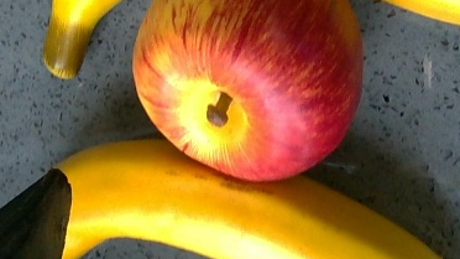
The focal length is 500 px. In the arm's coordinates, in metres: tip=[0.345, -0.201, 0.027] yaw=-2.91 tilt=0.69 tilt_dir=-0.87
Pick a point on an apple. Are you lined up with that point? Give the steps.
Apple: pixel (249, 61)
Spot straight below the gripper: (304, 170)
Gap right in the picture ≈ -0.012 m
Gap up in the picture ≈ 0.029 m
Picture right, in the arm's axes = (cos(yaw), sin(yaw)) = (cos(-2.91), sin(-2.91)) = (-0.973, -0.230)
Picture up, in the arm's axes = (-sin(yaw), cos(yaw)) = (0.230, -0.973)
Move = gap right × picture right + gap up × picture up = -0.012 × (-0.973, -0.230) + 0.029 × (0.230, -0.973) = (0.018, -0.025) m
New position = tip + move = (0.345, -0.201) + (0.018, -0.025) = (0.363, -0.226) m
Distance to move = √(0.018² + (-0.025)²) = 0.031 m
Lined up (within 0.02 m)? 0.031 ≥ 0.02, so no
